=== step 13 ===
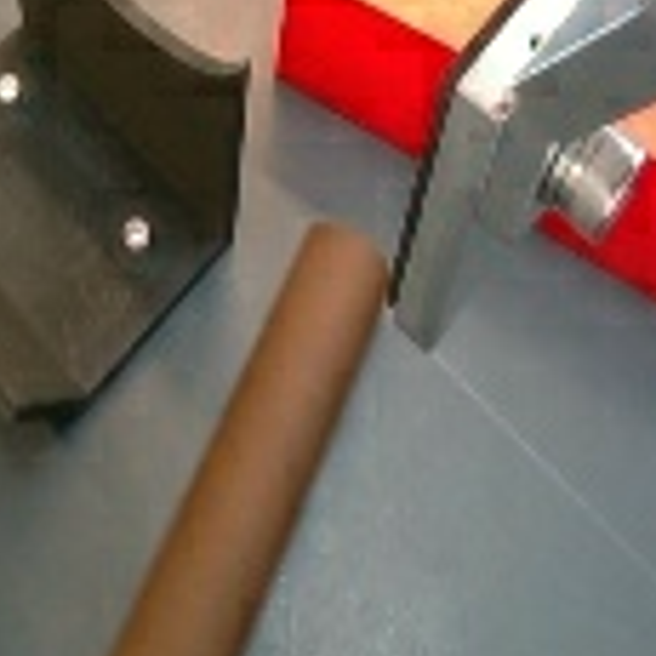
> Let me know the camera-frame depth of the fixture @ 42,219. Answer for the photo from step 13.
approximately 32.4 cm
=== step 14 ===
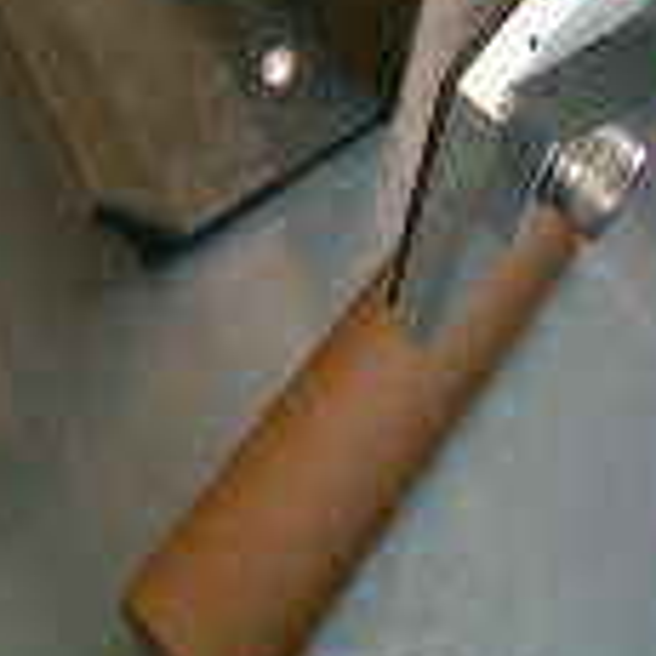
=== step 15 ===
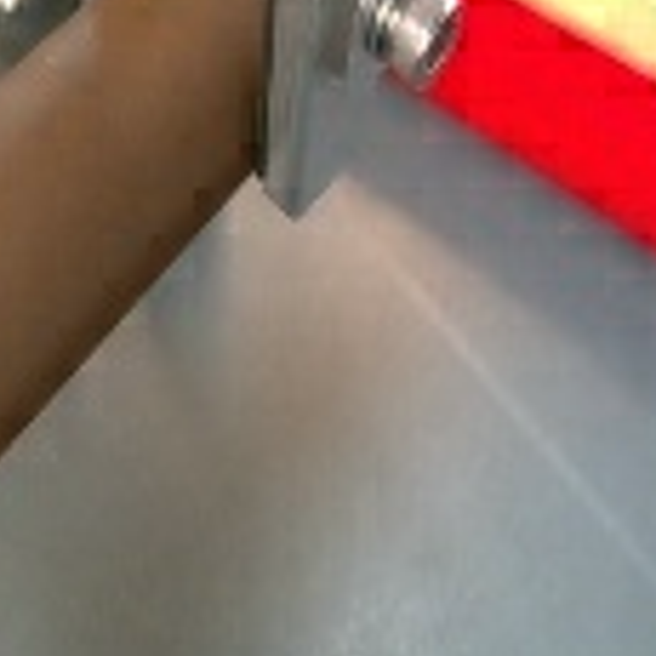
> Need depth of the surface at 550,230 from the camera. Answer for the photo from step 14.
approximately 24.7 cm
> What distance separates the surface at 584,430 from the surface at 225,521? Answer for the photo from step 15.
approximately 10.7 cm
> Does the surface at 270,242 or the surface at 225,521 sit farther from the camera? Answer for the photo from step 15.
the surface at 270,242
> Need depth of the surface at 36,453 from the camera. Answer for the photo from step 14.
approximately 22.0 cm
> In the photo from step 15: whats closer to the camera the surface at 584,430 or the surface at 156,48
the surface at 156,48
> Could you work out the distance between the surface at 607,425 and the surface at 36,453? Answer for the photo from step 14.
approximately 14.7 cm
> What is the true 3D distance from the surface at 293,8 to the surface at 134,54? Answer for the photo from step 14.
approximately 5.2 cm
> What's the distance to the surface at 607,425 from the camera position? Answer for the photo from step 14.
approximately 24.7 cm
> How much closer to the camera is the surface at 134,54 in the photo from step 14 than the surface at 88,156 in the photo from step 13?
7.2 cm
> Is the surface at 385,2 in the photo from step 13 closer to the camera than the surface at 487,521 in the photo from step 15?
no
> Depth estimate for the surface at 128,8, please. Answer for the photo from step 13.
approximately 30.4 cm
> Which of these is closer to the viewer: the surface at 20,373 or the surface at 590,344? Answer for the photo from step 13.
the surface at 20,373
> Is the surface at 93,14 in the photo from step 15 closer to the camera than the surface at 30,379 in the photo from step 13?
yes
